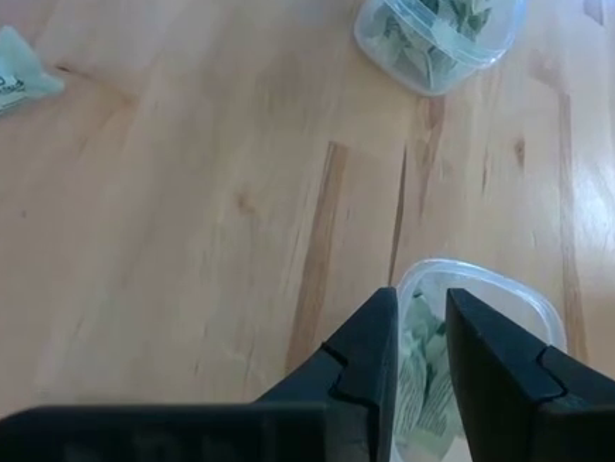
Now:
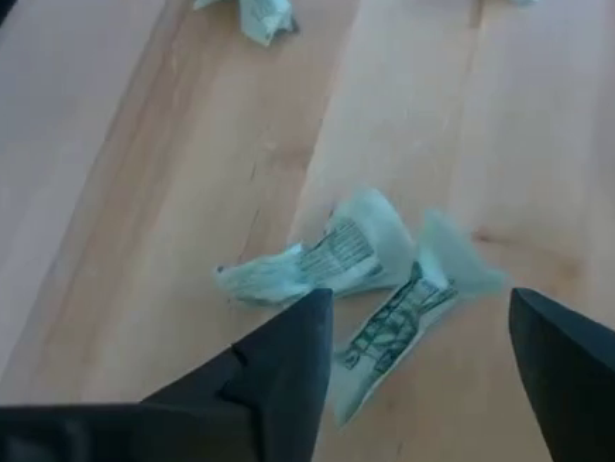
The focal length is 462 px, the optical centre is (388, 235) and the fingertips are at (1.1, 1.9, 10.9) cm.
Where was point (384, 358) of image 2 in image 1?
out of view
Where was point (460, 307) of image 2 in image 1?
[28, 103]
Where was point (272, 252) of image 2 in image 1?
out of view
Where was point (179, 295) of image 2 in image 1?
out of view
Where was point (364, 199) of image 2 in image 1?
out of view
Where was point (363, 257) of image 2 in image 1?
out of view
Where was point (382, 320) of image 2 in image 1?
out of view
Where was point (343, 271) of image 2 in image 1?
out of view
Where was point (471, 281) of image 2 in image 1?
[38, 86]
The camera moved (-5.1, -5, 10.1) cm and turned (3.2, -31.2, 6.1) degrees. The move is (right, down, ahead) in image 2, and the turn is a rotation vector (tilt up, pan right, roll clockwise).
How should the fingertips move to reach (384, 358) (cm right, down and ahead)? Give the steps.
Match in image 1: out of view, so can't triangulate
Depth by eye ≈ 11.7 cm
Right of the camera = (x − centre x) × depth ÷ focal length = (384 − 388) × 11.7 ÷ 462 = -0.1 cm
Down from the camera = (y − centre y) × depth ÷ focal length = (358 − 235) × 11.7 ÷ 462 = 3.1 cm
Offset = (right, down, depth) − fingertips = (-0.1, 3.1, 11.7) − (1.1, 1.9, 10.9) = (-1.2, 1.2, 0.8) cm
Between the fingers? maybe
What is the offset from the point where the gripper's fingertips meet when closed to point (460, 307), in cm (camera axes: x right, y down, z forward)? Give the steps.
Match in image 1: (28, 103)
Lens distortion: small
Without the rotation = (28, 103) rotated by (-3.2, 31.2, -6.1) degrees = (327, 174)
Shift in x = 327 − 460 = -133 px
Pixels from centre = 327 − 388 = -61 px
Depth = (focal length × move right − pixels from centre × move ahead) ÷ shift = (462 × (-5.1) − (-61) × 10.1) ÷ (-133) = (-2356.2 − (-616.1)) ÷ (-133) = -1740.1 ÷ (-133) = 13.1 cm
Right of the camera = (x − centre x) × depth ÷ focal length = (460 − 388) × 13.1 ÷ 462 = 2.0 cm
Down from the camera = (y − centre y) × depth ÷ focal length = (307 − 235) × 13.1 ÷ 462 = 2.0 cm
Offset = (right, down, depth) − fingertips = (2.0, 2.0, 13.1) − (1.1, 1.9, 10.9) = (0.9, 0.1, 2.2) cm
Between the fingers? no
